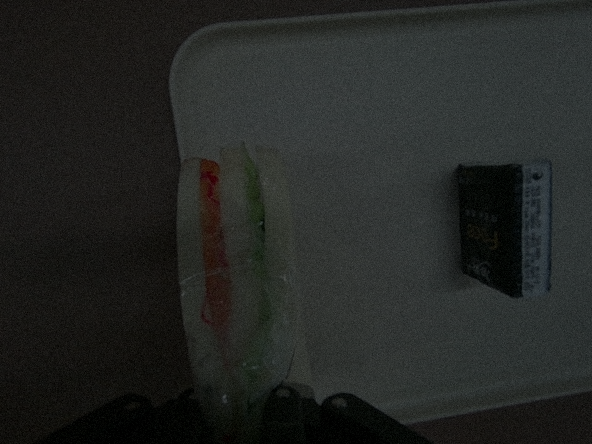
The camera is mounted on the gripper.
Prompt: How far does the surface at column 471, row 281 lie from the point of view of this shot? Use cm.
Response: around 25.2 cm

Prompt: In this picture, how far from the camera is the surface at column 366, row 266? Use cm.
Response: around 24.2 cm

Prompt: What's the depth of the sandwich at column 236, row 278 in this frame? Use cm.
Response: around 11.6 cm

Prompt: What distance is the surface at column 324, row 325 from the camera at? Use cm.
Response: around 24.4 cm

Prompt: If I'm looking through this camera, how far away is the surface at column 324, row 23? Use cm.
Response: around 21.8 cm

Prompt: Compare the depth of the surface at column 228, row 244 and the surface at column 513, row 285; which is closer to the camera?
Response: the surface at column 228, row 244

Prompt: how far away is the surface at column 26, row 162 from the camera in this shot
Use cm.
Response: around 21.2 cm

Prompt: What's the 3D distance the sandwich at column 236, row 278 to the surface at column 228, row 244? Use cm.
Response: around 1.2 cm

